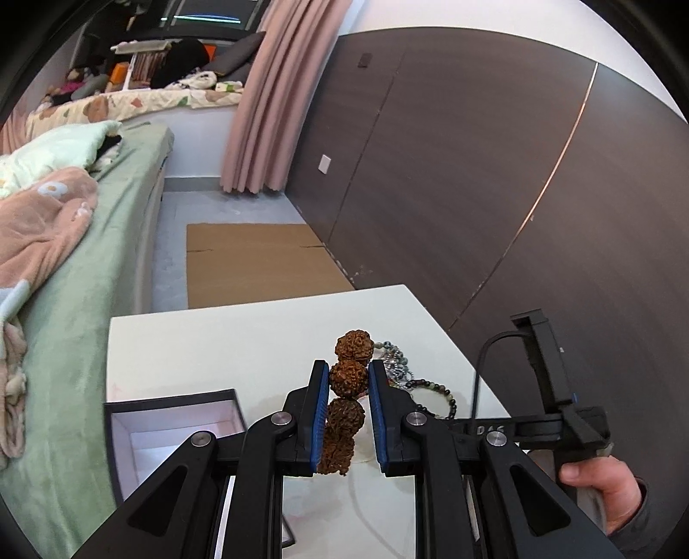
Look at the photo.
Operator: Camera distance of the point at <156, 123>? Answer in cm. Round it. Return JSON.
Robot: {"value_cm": 93}
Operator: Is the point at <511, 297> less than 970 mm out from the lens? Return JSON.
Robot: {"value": true}
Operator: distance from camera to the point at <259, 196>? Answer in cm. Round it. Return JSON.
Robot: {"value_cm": 155}
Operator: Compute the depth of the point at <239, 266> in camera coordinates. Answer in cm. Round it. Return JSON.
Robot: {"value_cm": 101}
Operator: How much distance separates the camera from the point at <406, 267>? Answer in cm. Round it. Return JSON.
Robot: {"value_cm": 90}
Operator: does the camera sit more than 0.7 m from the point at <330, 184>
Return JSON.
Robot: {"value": true}
